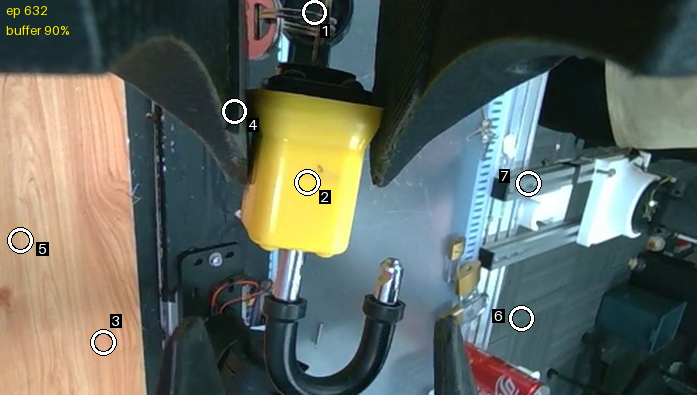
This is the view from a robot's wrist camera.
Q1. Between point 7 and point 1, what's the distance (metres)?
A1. 0.784 m

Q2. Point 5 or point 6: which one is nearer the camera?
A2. point 5

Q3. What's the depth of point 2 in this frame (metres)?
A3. 0.121 m

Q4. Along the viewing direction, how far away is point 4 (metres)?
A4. 0.105 m

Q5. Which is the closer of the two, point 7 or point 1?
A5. point 1

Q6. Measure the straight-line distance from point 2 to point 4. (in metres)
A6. 0.024 m

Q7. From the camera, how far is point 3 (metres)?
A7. 0.495 m

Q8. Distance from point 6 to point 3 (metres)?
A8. 2.655 m

